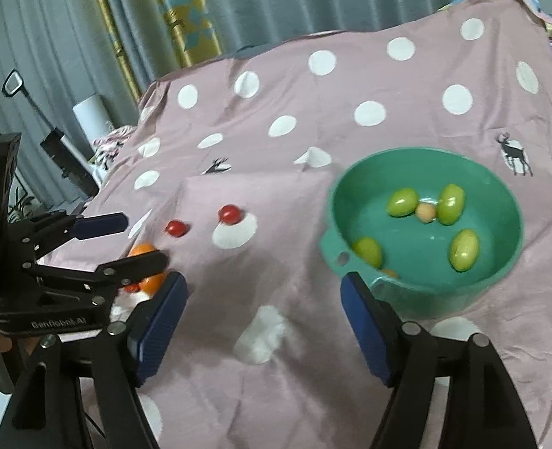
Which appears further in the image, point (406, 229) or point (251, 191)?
point (251, 191)

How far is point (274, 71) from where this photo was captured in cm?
57.2

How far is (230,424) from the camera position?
0.17 m

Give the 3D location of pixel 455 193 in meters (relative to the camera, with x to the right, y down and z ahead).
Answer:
(0.215, -0.033, 0.255)

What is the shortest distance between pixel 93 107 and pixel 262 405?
54.53 inches

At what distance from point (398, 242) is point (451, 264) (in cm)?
7.2

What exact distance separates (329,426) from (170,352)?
0.16 metres

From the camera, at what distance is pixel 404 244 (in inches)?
10.94

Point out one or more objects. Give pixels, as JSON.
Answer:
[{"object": "orange fruit", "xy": [152, 283]}, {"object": "green bowl", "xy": [515, 203]}]

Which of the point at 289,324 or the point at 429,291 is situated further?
the point at 289,324

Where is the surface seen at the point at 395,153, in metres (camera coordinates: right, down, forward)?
(0.147, -0.085, 0.287)

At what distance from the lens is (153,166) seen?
2.009 ft

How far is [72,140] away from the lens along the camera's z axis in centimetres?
126.5

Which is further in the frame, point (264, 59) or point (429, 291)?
point (264, 59)

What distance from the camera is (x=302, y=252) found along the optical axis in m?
0.27

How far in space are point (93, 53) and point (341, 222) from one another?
4.877 ft

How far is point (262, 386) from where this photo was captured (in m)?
0.18

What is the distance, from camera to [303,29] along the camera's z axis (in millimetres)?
795
